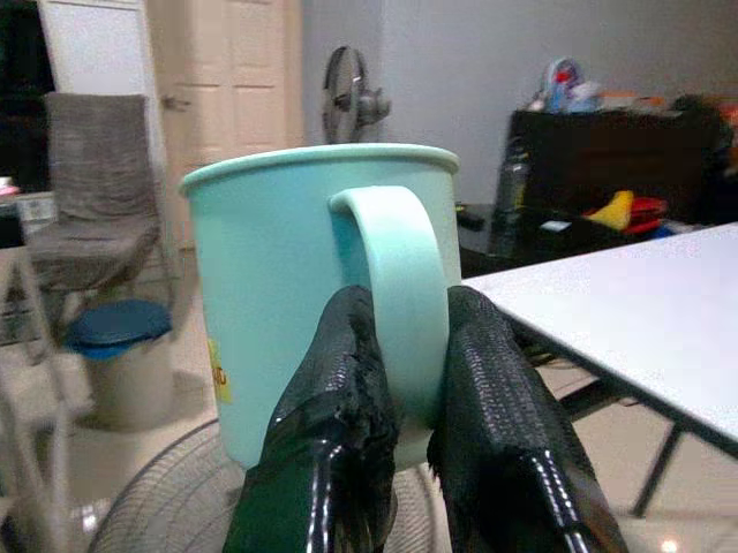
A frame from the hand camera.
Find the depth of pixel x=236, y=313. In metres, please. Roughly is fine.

Depth: 0.12 m.

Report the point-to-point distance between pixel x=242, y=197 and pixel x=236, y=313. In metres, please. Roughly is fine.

About 0.03 m, straight-line.

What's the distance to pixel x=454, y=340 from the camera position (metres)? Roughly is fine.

0.08 m.

